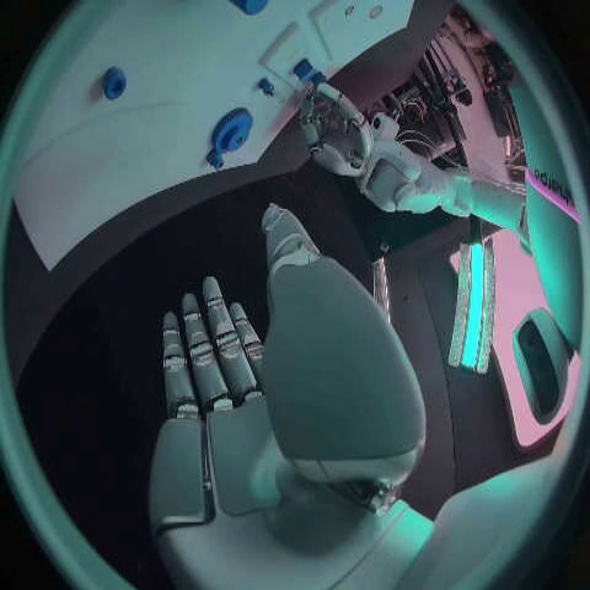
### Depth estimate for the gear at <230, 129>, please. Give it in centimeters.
about 16.4 centimeters

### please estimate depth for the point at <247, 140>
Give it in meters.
about 0.233 meters

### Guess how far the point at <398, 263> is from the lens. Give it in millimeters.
about 2475 millimeters

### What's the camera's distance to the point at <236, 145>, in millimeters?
about 189 millimeters

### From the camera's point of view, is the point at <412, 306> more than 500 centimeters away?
no

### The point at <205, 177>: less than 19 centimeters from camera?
no

